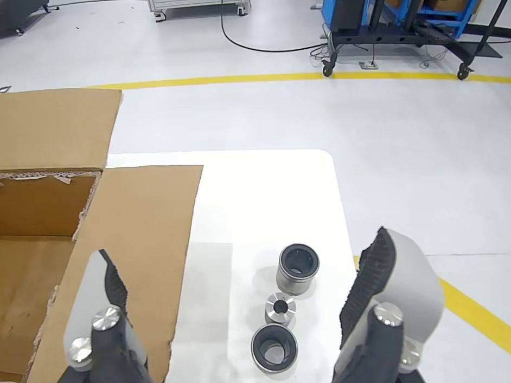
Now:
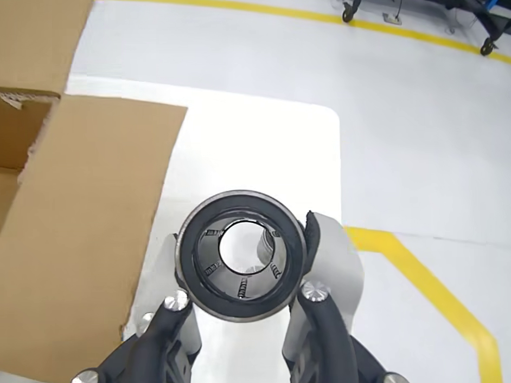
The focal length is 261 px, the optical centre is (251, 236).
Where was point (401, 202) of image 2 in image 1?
[411, 225]
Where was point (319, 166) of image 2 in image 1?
[321, 199]
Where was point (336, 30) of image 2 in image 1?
[319, 84]
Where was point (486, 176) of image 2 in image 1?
[491, 188]
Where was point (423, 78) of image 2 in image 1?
[408, 110]
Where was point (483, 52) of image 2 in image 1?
[460, 77]
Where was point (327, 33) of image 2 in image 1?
[312, 88]
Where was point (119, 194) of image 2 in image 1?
[156, 238]
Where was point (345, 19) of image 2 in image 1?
[325, 74]
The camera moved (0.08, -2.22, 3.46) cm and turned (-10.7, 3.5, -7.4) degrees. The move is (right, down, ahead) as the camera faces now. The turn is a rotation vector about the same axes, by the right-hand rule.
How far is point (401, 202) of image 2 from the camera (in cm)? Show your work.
In image 1: (411, 225)
Lens distortion: too large to triangulate
Depth by eye ≈ 110.7 cm
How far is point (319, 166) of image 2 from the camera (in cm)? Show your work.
In image 1: (321, 199)
Lens distortion: small
Corrected for the turn = (321, 199) rotated by (10.7, -3.5, 7.4) degrees = (314, 157)
Shift in y = 157 - 166 = -9 px, too small to triangulate
Depth by eye ≈ 41.0 cm
